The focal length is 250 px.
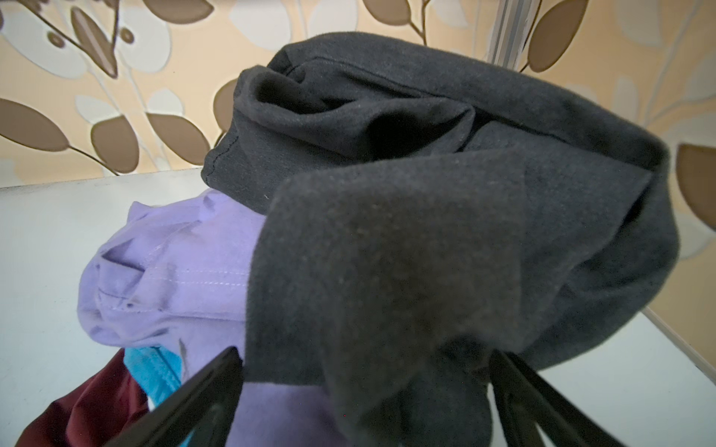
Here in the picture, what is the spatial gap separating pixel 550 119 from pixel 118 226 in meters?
0.451

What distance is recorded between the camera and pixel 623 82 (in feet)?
0.863

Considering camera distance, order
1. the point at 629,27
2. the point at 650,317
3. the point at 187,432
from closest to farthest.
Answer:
1. the point at 187,432
2. the point at 650,317
3. the point at 629,27

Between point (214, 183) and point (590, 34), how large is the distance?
1.396ft

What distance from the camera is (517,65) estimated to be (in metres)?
0.405

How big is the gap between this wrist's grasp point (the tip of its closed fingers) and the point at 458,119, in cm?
10.1

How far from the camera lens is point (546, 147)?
0.097m

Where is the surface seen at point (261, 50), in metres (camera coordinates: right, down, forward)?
(-0.154, -0.233, 0.372)

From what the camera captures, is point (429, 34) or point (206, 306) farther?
point (429, 34)

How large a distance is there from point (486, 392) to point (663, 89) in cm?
32.2

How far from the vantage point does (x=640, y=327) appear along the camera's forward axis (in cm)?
20.0

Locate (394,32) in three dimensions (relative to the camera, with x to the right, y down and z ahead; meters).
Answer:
(0.044, -0.266, 0.384)

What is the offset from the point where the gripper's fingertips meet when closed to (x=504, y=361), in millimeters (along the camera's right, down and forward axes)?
(45, -7, -15)

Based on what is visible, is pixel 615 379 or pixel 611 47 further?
pixel 611 47

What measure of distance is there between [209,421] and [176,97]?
0.460 m

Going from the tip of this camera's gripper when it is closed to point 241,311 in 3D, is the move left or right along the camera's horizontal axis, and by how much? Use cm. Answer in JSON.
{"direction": "left", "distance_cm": 6.4}

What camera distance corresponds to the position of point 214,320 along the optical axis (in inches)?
5.26

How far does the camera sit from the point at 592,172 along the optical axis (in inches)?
3.56

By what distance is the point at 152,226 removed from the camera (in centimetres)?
17.3

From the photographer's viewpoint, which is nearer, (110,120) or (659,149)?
(659,149)

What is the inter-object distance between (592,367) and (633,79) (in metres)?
0.267

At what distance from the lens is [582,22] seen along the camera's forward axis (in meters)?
0.298

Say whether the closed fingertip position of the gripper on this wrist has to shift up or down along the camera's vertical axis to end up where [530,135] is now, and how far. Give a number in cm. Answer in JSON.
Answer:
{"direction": "up", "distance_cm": 8.1}

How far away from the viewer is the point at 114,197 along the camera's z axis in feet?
1.210

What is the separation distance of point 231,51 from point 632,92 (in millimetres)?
496

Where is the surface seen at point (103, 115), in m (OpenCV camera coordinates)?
(-0.408, -0.149, 0.390)

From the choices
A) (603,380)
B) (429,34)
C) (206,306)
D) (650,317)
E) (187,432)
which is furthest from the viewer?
(429,34)
